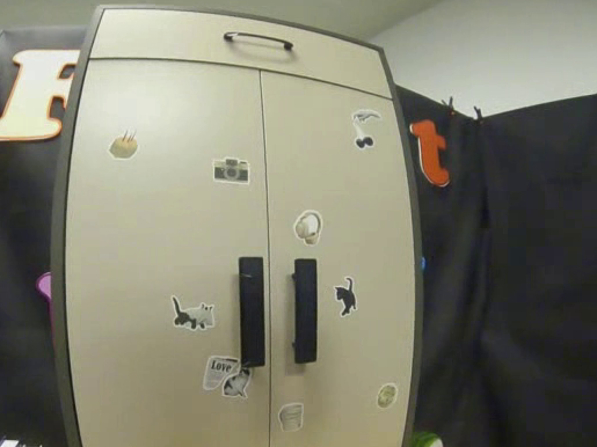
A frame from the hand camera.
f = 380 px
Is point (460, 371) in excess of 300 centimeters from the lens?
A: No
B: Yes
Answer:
A
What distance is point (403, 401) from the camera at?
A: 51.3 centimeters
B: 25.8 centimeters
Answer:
A
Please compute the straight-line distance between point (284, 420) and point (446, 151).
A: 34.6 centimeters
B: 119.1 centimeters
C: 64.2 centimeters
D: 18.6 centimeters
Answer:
B
